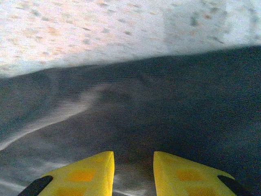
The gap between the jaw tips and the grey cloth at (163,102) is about 1.5 in.
